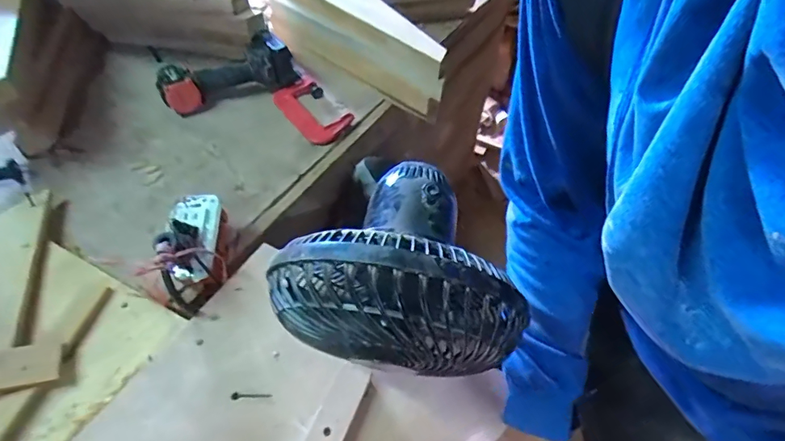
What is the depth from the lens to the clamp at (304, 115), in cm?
81.6
